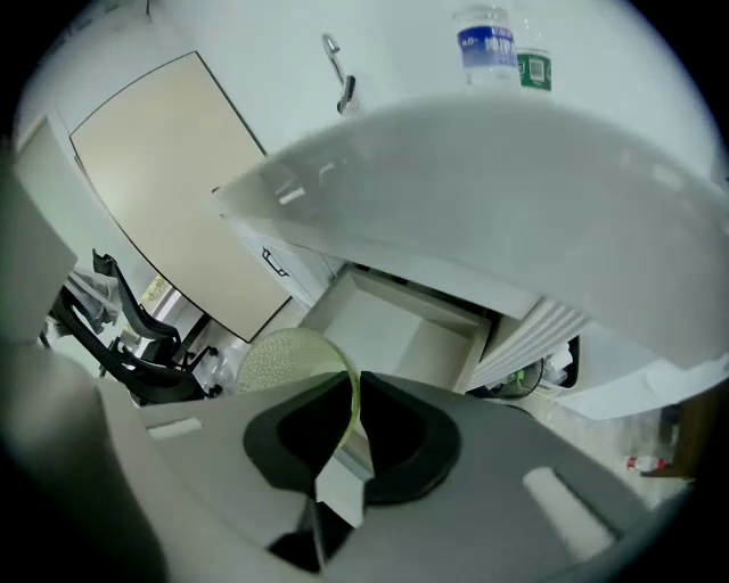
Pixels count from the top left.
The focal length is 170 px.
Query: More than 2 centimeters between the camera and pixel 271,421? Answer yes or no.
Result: yes
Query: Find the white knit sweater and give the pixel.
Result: no white knit sweater visible
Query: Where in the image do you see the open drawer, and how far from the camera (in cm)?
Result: 400,331, 29.9 centimeters
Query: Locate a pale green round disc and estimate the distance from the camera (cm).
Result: 286,359, 12.9 centimeters
